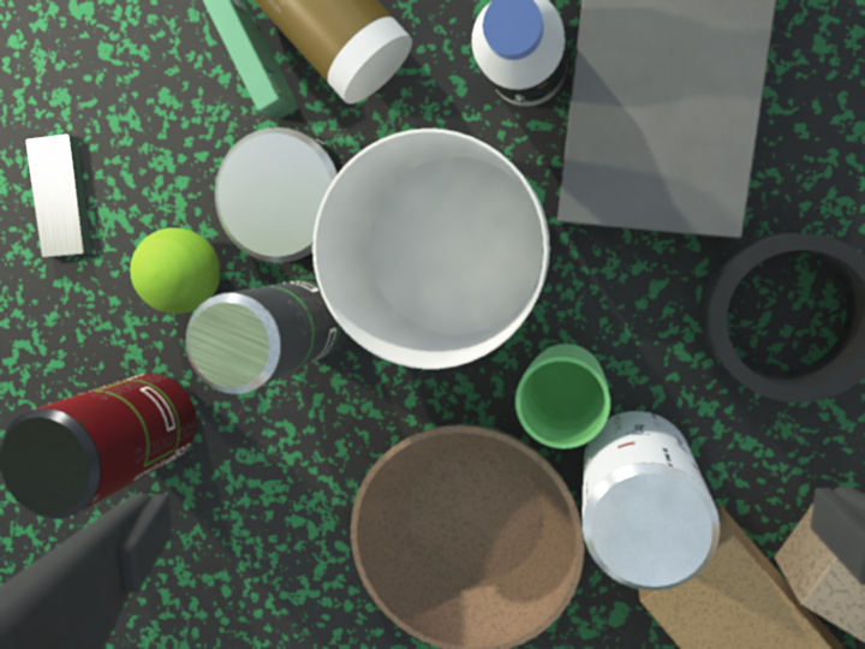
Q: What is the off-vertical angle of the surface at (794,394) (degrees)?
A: 90 deg.
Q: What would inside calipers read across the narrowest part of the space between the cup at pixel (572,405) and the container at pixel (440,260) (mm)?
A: 22 millimetres.
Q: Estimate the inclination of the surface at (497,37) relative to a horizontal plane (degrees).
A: 0 deg.
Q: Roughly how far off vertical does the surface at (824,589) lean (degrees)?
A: 90 deg.
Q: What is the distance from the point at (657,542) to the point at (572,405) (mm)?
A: 133 millimetres.
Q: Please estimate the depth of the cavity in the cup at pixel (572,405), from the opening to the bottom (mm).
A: 66 millimetres.
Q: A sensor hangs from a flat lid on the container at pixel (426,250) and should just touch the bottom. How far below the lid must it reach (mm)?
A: 89 millimetres.
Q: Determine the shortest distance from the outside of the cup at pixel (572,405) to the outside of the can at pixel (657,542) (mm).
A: 9 millimetres.
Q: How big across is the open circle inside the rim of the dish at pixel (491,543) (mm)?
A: 136 millimetres.
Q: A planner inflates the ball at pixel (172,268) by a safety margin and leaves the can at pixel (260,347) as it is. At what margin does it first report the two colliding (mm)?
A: 38 millimetres.
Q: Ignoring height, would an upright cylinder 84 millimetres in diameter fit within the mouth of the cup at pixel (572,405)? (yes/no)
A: No.
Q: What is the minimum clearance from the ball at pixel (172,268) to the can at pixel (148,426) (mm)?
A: 52 millimetres.
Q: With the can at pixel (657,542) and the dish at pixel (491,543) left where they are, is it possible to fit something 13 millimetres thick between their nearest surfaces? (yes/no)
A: No.
